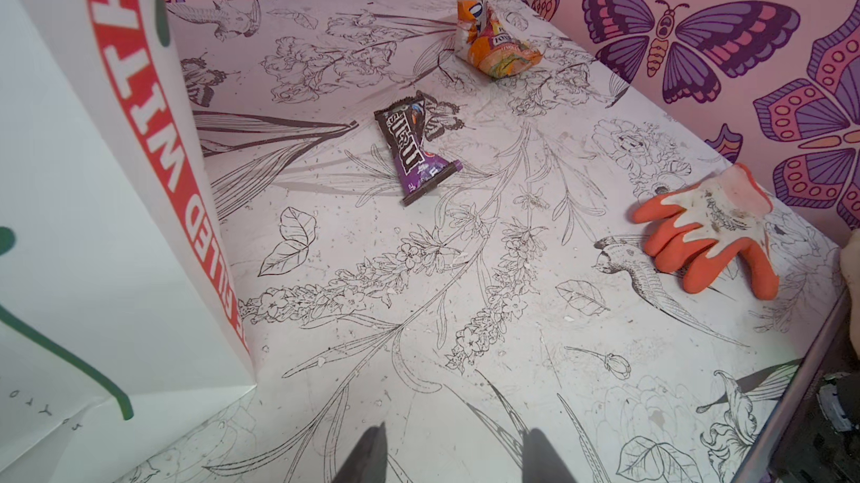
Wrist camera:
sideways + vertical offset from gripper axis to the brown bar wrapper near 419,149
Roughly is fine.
3 cm to the left; 1 cm up

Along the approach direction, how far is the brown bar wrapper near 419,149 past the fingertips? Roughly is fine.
27 cm

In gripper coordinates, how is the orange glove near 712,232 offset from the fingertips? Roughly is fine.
27 cm to the right; 7 cm down; 28 cm forward

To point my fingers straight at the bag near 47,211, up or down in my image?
up

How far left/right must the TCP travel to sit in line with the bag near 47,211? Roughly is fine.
12 cm to the left

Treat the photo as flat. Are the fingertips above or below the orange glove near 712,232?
below

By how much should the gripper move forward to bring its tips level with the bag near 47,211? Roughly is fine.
3 cm

